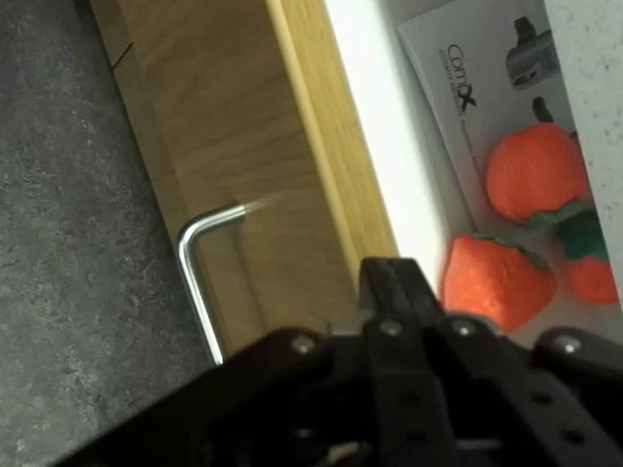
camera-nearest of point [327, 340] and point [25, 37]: Point [327, 340].
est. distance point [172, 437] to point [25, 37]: 93.9 centimetres.
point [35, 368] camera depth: 90.2 centimetres.
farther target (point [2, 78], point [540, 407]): Point [2, 78].
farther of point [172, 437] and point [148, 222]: Point [148, 222].
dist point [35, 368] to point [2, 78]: 42.1 centimetres.
